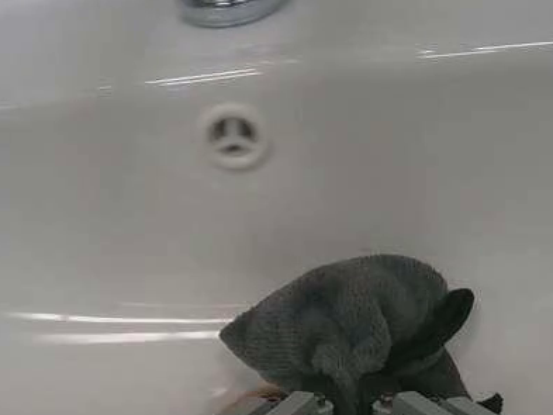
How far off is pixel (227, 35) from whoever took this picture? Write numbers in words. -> twenty-four centimetres
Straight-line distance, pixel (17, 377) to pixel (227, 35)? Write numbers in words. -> nineteen centimetres
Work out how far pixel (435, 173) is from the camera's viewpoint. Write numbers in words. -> twenty-three centimetres
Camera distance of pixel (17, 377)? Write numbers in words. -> twenty-eight centimetres
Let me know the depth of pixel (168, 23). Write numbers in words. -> twenty-five centimetres
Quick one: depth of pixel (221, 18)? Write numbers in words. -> twenty-four centimetres
